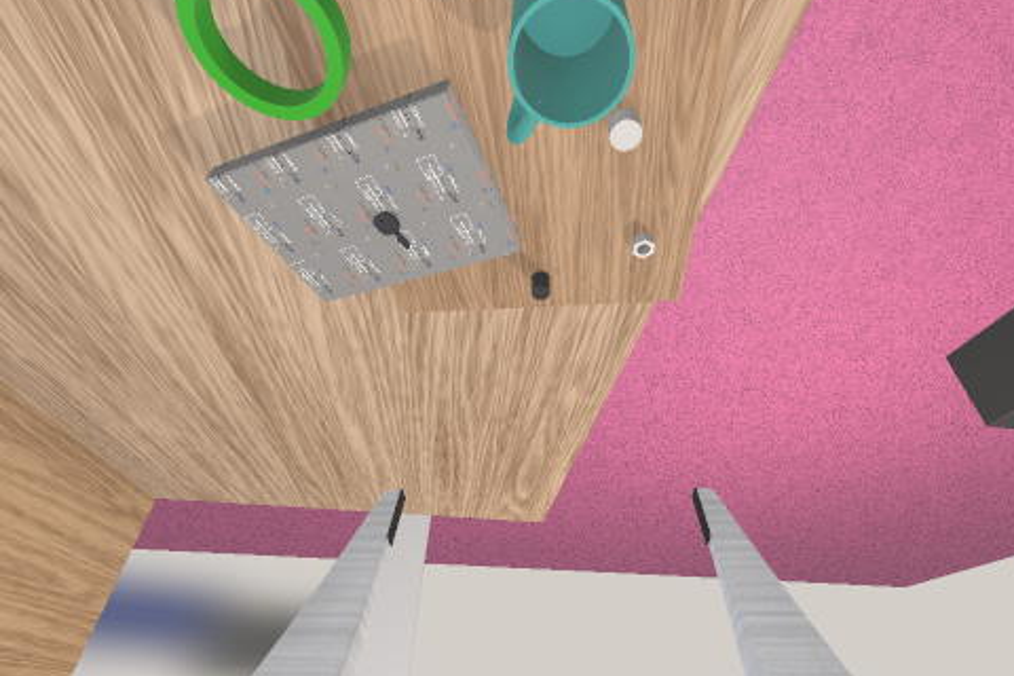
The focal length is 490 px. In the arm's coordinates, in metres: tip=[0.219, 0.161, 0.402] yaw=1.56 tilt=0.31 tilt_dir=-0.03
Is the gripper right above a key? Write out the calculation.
Key: pixel (389, 227)
Going straight down, the gripper lands at: (547, 41)
Offset right in the picture: about -0.138 m
Offset up in the picture: about -0.133 m
Picture right, in the arm's axes = (cos(yaw), sin(yaw)) = (cos(1.56), sin(1.56)) = (0.011, 1.000)
Picture up, in the arm's axes = (-sin(yaw), cos(yaw)) = (-1.000, 0.011)
Move = offset right * picture right + offset up * picture up = -0.138 * (0.011, 1.000) + (-0.133) * (-1.000, 0.011) = (0.131, -0.139) m
Target = tip + move = (0.219, 0.161) + (0.131, -0.139) = (0.350, 0.022) m
Length of the move = sqrt(0.131^2 + (-0.139)^2) = 0.191 m
Lined up (within 0.02 m)? 0.191 >= 0.02, so no
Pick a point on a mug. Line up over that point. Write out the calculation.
Mug: pixel (567, 49)
Going straight down, the gripper lands at: (547, 41)
Offset right in the picture: about 0.013 m
Offset up in the picture: about -0.006 m
Picture right, in the arm's axes = (cos(yaw), sin(yaw)) = (cos(1.56), sin(1.56)) = (0.011, 1.000)
Picture up, in the arm's axes = (-sin(yaw), cos(yaw)) = (-1.000, 0.011)
Move = offset right * picture right + offset up * picture up = 0.013 * (0.011, 1.000) + (-0.006) * (-1.000, 0.011) = (0.006, 0.013) m
Target = tip + move = (0.219, 0.161) + (0.006, 0.013) = (0.225, 0.174) m
Length of the move = sqrt(0.006^2 + 0.013^2) = 0.014 m
Lined up before the move (within 0.02 m)? 0.014 < 0.02, so yes
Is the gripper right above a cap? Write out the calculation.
Cap: pixel (624, 129)
Going straight down, the gripper lands at: (547, 41)
Offset right in the picture: about 0.056 m
Offset up in the picture: about -0.054 m
Picture right, in the arm's axes = (cos(yaw), sin(yaw)) = (cos(1.56), sin(1.56)) = (0.011, 1.000)
Picture up, in the arm's axes = (-sin(yaw), cos(yaw)) = (-1.000, 0.011)
Move = offset right * picture right + offset up * picture up = 0.056 * (0.011, 1.000) + (-0.054) * (-1.000, 0.011) = (0.055, 0.055) m
Target = tip + move = (0.219, 0.161) + (0.055, 0.055) = (0.274, 0.216) m
Length of the move = sqrt(0.055^2 + 0.055^2) = 0.078 m
Lined up (within 0.02 m)? 0.078 >= 0.02, so no
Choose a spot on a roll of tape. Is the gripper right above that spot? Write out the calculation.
Roll of tape: pixel (237, 70)
Going straight down, the gripper lands at: (547, 41)
Offset right in the picture: about -0.211 m
Offset up in the picture: about -0.012 m
Picture right, in the arm's axes = (cos(yaw), sin(yaw)) = (cos(1.56), sin(1.56)) = (0.011, 1.000)
Picture up, in the arm's axes = (-sin(yaw), cos(yaw)) = (-1.000, 0.011)
Move = offset right * picture right + offset up * picture up = -0.211 * (0.011, 1.000) + (-0.012) * (-1.000, 0.011) = (0.010, -0.211) m
Target = tip + move = (0.219, 0.161) + (0.010, -0.211) = (0.229, -0.050) m
Length of the move = sqrt(0.010^2 + (-0.211)^2) = 0.211 m
Lined up (within 0.02 m)? 0.211 >= 0.02, so no
